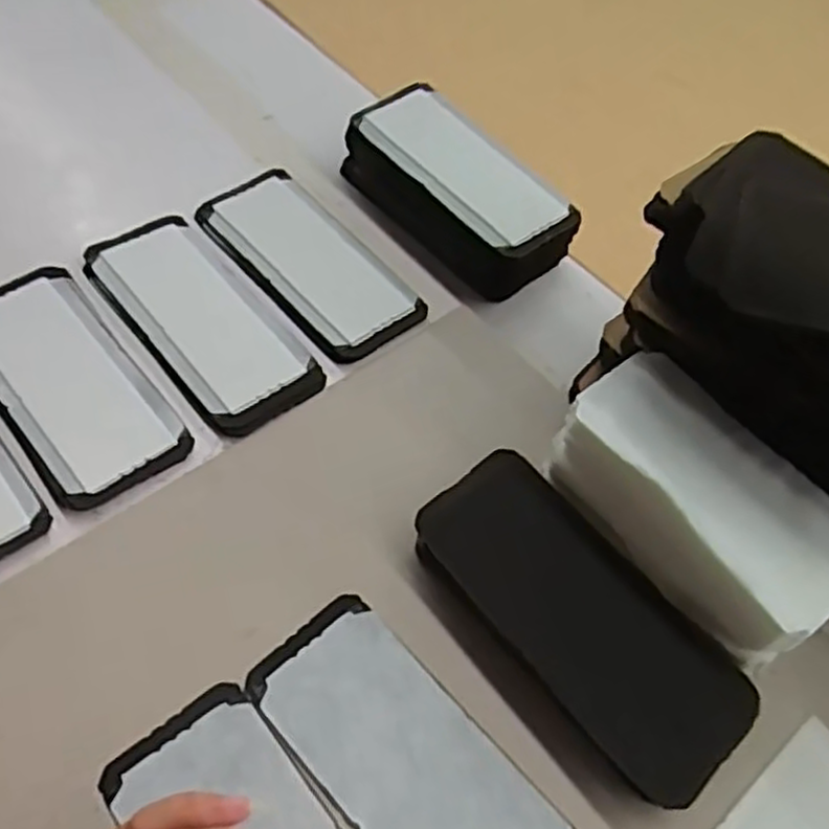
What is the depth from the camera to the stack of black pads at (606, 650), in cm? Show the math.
Opposite edges: (456, 482), (719, 767)
True span across the line of sight ≈ 19.4 cm
Apparent span = sqrt((719 - 456)^2 + (767 - 482)^2) = 388 px
Focal length ≈ 790 px
Distance from the camera = focal length * true span / apparent span = 790 * 19.4 / 388 = 39.5 cm
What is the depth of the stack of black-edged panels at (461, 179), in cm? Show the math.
Opposite edges: (358, 111), (549, 271)
True span across the line of sight ≈ 16.8 cm
Apparent span = sqrt((549 - 358)^2 + (271 - 111)^2) = 249 px
Distance from the camera = focal length * true span / apparent span = 790 * 16.8 / 249 = 53.3 cm
